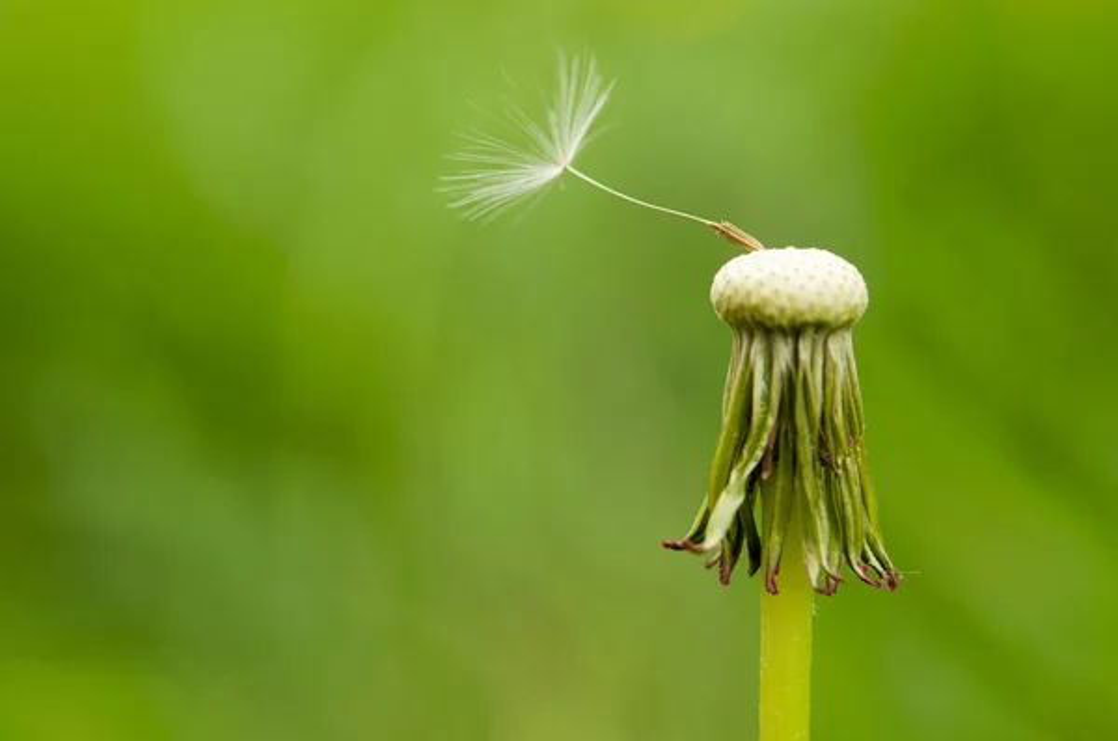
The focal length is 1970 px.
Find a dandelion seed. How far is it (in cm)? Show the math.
Pixel: (548, 153)
Opposite edges: (455, 153), (761, 246)
Apparent size = sqrt((761 - 455)**2 + (246 - 153)**2) = 320 px
Actual size ~ 1.9 cm
Distance = focal length * actual size / apparent size = 1970 * 1.9 / 320 = 11.7 cm
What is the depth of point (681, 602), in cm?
14.9
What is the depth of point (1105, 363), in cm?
14.5
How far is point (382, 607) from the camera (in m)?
0.149
